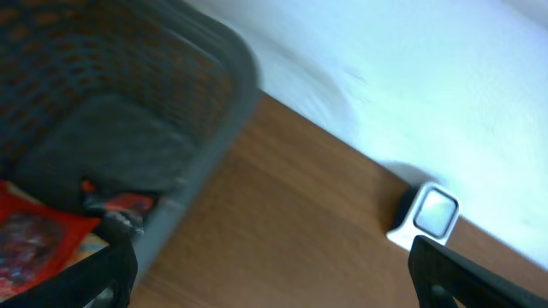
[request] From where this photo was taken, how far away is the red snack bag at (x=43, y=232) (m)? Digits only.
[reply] 0.36
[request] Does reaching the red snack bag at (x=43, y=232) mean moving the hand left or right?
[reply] left
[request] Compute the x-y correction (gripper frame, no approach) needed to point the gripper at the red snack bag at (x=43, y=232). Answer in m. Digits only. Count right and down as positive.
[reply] -0.31, 0.18
